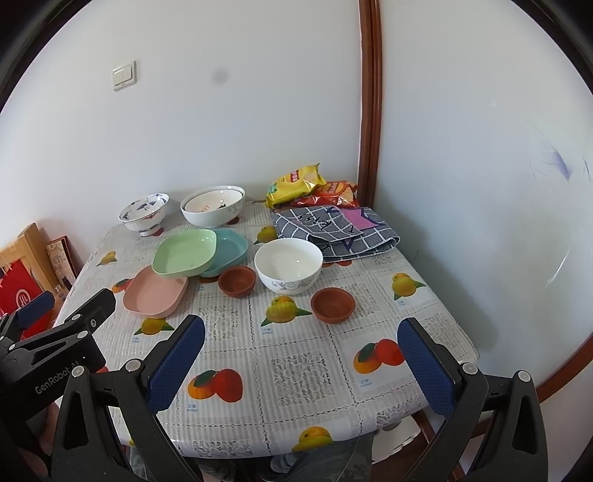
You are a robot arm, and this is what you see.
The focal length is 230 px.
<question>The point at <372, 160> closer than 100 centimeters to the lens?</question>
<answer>Yes</answer>
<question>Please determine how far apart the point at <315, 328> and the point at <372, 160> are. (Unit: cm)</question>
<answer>62.8 centimeters</answer>
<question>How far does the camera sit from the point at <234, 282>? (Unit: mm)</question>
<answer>413 millimeters</answer>
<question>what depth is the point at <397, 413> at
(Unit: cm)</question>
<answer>23.2 centimeters</answer>
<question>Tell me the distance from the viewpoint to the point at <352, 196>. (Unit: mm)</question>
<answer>615 millimeters</answer>
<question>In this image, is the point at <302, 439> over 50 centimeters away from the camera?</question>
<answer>No</answer>
